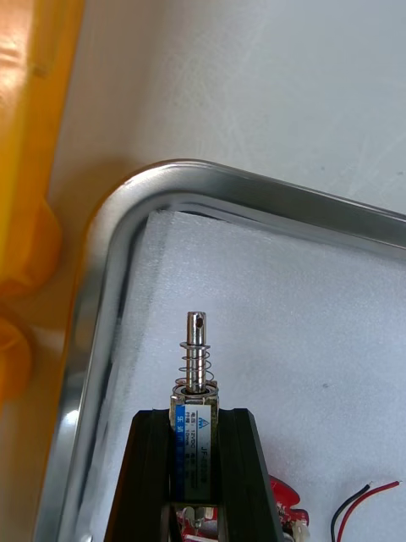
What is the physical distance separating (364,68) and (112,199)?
0.12 m

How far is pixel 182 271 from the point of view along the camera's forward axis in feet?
0.51

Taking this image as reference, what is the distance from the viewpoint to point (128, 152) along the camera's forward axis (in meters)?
0.14

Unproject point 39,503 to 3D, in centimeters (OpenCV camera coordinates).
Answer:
(-7.3, 11.3, 15.4)

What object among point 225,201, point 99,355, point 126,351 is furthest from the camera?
point 126,351

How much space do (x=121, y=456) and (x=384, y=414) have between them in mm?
143

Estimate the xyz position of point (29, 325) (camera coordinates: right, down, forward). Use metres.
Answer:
(-0.081, 0.031, 0.162)

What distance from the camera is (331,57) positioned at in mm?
135

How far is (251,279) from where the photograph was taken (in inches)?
6.14

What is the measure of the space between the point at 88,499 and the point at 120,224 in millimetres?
158

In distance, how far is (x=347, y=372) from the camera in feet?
0.55

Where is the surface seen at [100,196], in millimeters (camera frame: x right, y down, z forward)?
(-42, -30, 147)

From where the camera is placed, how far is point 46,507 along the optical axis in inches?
6.10

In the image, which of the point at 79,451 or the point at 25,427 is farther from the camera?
the point at 25,427

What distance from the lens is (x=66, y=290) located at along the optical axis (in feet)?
0.52

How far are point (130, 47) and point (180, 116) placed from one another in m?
0.03

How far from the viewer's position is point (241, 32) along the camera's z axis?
0.435ft

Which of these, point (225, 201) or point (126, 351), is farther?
point (126, 351)

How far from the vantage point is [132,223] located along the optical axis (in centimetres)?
12.6

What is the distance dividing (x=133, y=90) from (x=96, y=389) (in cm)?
13.1

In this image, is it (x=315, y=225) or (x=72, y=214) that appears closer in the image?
(x=315, y=225)

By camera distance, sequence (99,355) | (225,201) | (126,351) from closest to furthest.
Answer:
(225,201), (99,355), (126,351)

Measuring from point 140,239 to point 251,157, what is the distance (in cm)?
6.0
